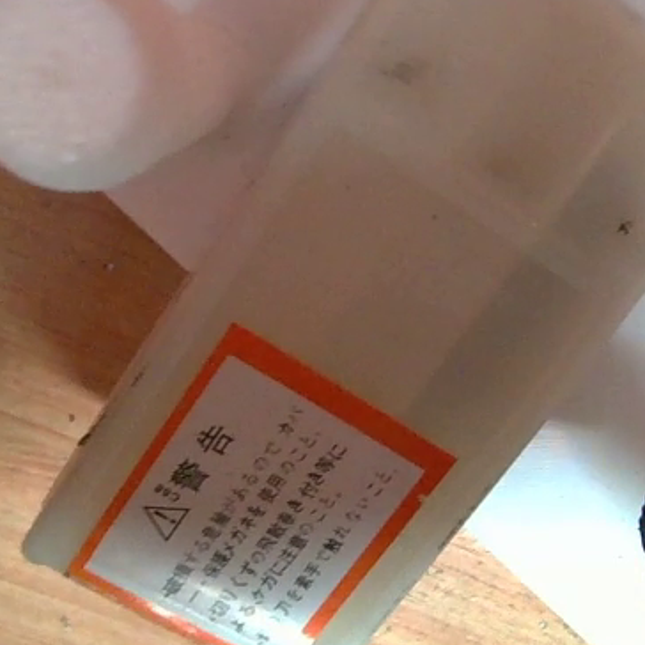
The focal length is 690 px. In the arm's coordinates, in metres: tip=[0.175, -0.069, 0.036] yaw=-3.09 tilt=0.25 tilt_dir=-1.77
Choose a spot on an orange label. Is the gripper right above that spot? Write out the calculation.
Orange label: pixel (277, 482)
Where the gripper would land: (311, 494)
Gap right in the picture: about -0.005 m
Gap up in the picture: about 0.005 m
Picture right, in the arm's axes = (cos(yaw), sin(yaw)) = (cos(-3.09), sin(-3.09)) = (-0.999, -0.052)
Picture up, in the arm's axes = (-sin(yaw), cos(yaw)) = (0.052, -0.999)
Move = gap right * picture right + gap up * picture up = -0.005 * (-0.999, -0.052) + 0.005 * (0.052, -0.999) = (0.005, -0.005) m
New position = tip + move = (0.175, -0.069) + (0.005, -0.005) = (0.180, -0.074) m
Distance to move = sqrt(0.005^2 + (-0.005)^2) = 0.007 m
Lined up (within 0.02 m)? 0.007 < 0.02, so yes
